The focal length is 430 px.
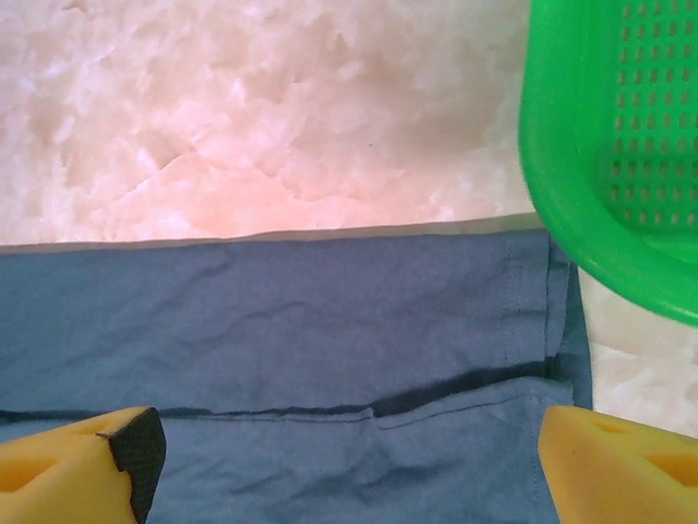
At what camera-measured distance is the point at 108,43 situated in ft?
1.091

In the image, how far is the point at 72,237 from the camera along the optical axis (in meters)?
0.324

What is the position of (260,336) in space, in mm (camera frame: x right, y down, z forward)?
(-55, 43, 265)

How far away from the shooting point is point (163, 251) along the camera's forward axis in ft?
0.955

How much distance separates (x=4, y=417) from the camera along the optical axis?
32.3 centimetres

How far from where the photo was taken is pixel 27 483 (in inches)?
2.65

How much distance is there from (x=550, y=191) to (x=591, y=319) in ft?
0.353

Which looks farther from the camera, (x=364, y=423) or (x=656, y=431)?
(x=364, y=423)

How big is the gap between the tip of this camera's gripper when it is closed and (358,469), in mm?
164

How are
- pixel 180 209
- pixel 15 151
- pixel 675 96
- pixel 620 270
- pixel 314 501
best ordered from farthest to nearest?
pixel 15 151
pixel 180 209
pixel 314 501
pixel 675 96
pixel 620 270

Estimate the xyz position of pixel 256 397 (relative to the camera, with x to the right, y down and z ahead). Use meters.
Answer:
(-0.056, 0.080, 0.262)

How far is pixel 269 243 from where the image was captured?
0.268 m

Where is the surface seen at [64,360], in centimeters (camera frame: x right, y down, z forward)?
(-20.9, 6.9, 31.2)

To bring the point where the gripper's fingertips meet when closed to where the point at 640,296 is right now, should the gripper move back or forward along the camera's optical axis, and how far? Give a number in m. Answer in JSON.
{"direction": "forward", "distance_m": 0.033}

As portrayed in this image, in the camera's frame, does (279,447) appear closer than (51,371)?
Yes

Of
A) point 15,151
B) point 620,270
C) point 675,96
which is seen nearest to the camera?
point 620,270

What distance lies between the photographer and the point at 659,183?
0.199 m

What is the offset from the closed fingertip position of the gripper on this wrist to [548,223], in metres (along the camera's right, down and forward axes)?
(0.063, -0.049, 0.044)

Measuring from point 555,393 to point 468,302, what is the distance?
0.195ft

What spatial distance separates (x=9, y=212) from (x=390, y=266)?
32.2cm

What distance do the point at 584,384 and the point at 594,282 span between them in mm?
51

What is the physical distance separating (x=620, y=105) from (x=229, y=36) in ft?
0.813

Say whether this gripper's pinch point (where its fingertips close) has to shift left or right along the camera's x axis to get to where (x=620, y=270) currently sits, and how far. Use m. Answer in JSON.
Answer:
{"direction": "right", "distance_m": 0.081}

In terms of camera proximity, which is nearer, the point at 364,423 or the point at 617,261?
the point at 617,261

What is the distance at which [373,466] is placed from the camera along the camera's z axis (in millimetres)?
236

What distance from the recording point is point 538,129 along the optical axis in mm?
135

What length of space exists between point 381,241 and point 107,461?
187 millimetres
